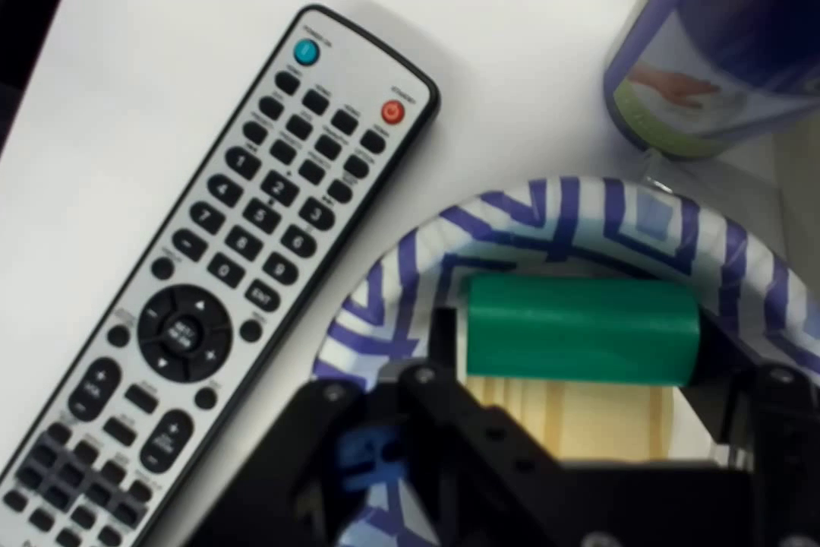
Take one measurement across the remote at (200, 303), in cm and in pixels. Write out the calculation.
Physical size ~ 4.8 cm
Edges: (137, 262), (269, 348)
Size in pixels = sqrt((269 - 137)**2 + (348 - 262)**2) = 158 px
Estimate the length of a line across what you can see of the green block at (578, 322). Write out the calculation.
Physical size ~ 2.8 cm
Edges: (576, 381), (580, 278)
Size in pixels = sqrt((580 - 576)**2 + (381 - 278)**2) = 103 px
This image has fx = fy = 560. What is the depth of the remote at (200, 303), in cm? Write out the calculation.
Depth = focal length * physical size / size in pixels = 560 * 4.8 / 158 = 17.0 cm
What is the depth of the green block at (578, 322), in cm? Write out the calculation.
Depth = focal length * physical size / size in pixels = 560 * 2.8 / 103 = 15.2 cm
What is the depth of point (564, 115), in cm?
18.1
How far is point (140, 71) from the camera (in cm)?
18.9
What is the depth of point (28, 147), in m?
0.191
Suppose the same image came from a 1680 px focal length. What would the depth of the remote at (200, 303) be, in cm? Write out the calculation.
Depth = focal length * physical size / size in pixels = 1680 * 4.8 / 158 = 51.0 cm
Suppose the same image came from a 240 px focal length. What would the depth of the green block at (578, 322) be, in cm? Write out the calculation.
Depth = focal length * physical size / size in pixels = 240 * 2.8 / 103 = 6.5 cm
